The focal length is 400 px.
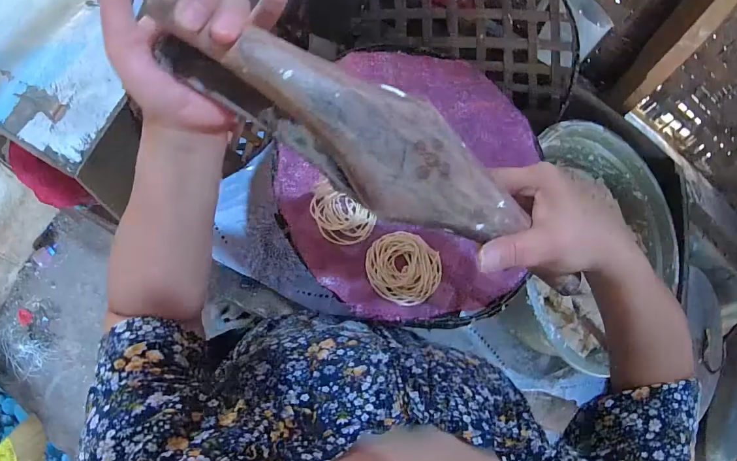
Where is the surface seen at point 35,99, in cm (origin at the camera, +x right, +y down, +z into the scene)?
(-41.0, -15.6, 35.1)

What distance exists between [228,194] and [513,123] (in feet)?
1.477

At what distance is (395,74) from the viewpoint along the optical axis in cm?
49.2

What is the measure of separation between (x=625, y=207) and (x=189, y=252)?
2.581 ft

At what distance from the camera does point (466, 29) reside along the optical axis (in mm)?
631

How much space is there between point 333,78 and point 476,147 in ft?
1.158

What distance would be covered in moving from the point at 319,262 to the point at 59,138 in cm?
33.0

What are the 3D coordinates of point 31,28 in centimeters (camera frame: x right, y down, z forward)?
(-48.1, -28.8, 37.2)

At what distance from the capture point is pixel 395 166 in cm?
20.1

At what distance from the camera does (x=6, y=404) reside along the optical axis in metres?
0.928

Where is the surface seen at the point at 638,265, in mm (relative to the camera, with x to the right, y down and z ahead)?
(197, 31, 241)

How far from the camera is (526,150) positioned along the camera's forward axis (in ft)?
1.685

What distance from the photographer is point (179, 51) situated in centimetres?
18.8

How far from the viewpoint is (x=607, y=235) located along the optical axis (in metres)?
0.238

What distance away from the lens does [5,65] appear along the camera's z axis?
0.346 m

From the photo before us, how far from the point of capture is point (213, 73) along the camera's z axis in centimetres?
19.9
